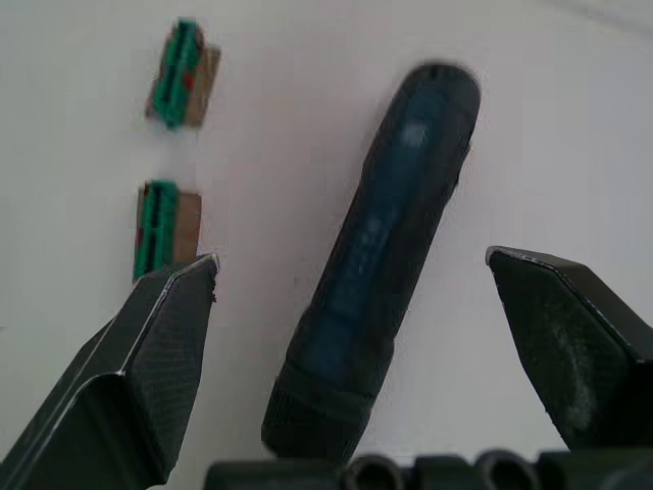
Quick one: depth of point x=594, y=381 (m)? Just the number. 0.065
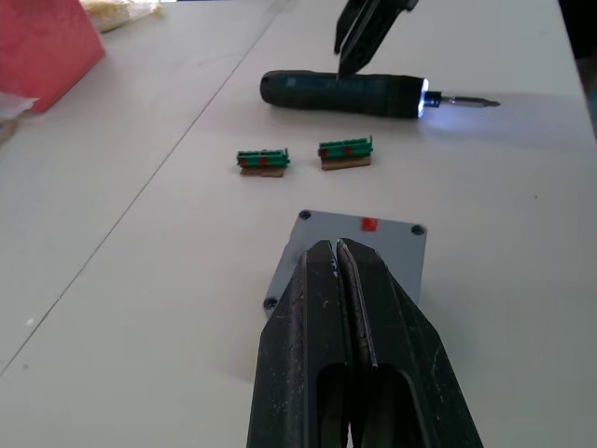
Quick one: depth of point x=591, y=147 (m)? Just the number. 0.301
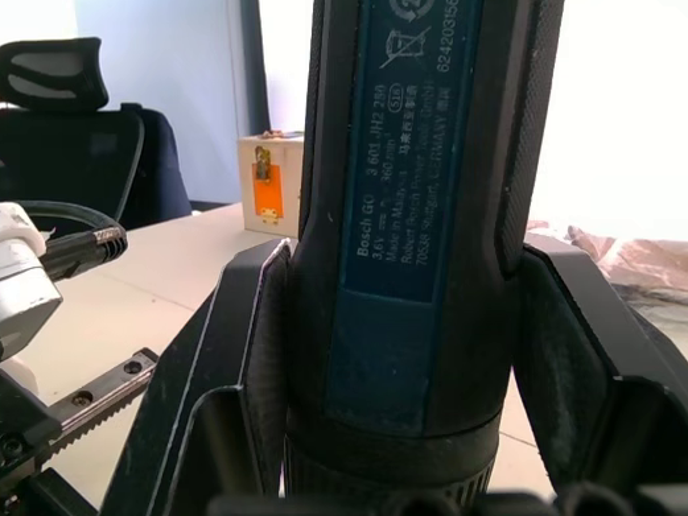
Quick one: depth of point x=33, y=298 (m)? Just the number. 0.103
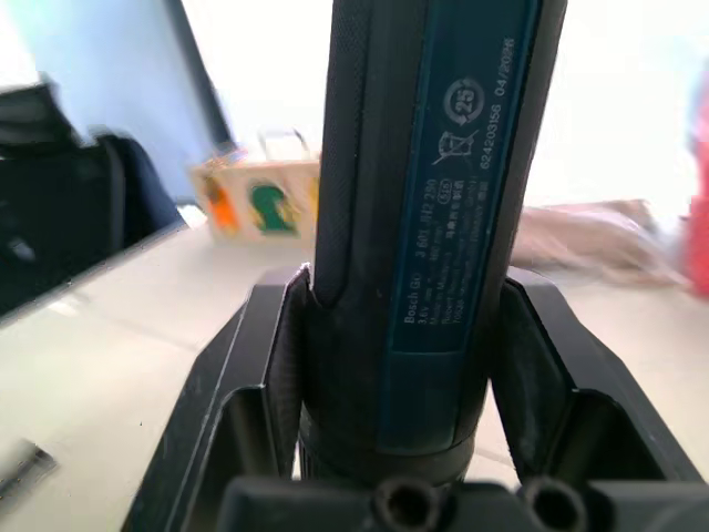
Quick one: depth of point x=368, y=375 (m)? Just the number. 0.073
